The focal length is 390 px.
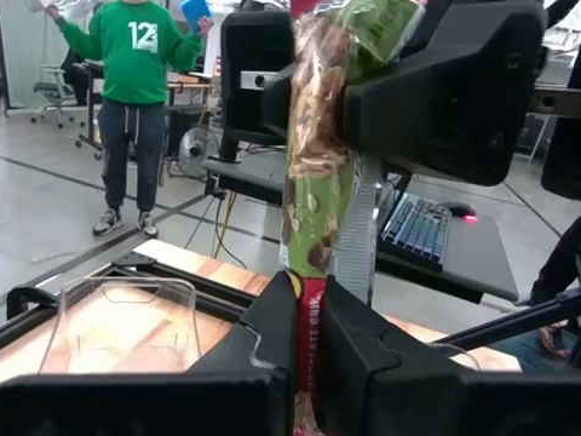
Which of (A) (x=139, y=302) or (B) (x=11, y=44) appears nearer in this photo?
(A) (x=139, y=302)

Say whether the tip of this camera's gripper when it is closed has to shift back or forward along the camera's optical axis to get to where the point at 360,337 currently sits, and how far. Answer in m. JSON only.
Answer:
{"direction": "back", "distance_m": 0.040}

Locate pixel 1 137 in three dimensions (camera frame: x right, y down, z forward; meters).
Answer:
(-3.162, -0.883, 4.070)

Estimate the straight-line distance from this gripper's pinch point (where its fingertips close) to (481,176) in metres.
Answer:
0.08

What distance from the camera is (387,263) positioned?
0.87 m

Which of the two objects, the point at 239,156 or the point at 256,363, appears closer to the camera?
the point at 256,363

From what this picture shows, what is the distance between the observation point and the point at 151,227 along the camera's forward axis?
106.02 inches

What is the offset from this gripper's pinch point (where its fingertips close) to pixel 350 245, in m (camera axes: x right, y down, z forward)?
(0.013, -0.012, 0.001)

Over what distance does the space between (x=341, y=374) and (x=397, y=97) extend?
75mm

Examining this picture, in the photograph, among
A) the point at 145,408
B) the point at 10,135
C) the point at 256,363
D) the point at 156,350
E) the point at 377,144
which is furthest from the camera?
the point at 10,135

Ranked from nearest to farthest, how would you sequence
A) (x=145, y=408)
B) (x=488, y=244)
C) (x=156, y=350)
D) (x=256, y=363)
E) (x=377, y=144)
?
(x=145, y=408), (x=256, y=363), (x=377, y=144), (x=156, y=350), (x=488, y=244)

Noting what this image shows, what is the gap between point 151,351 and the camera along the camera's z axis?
55.6 centimetres

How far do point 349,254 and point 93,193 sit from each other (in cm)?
349.3

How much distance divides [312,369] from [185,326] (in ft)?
1.91

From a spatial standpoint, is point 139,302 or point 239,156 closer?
point 139,302

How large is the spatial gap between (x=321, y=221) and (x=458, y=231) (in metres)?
1.06

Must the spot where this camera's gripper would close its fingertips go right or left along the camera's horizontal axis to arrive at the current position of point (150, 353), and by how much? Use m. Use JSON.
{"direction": "left", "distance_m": 0.207}

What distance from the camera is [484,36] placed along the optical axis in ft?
0.43

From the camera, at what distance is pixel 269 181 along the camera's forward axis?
3.009ft

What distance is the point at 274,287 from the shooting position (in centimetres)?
9.4

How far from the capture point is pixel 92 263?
222.7 centimetres

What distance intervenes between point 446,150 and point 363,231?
5.0cm

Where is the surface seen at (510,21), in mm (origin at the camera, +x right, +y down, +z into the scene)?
(71, -64, 131)

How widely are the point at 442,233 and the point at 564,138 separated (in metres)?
0.88

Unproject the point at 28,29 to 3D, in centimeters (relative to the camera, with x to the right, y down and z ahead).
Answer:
(-306.0, -219.9, 436.2)

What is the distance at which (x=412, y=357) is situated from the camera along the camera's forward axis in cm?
6.3

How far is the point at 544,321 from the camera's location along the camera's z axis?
500 millimetres
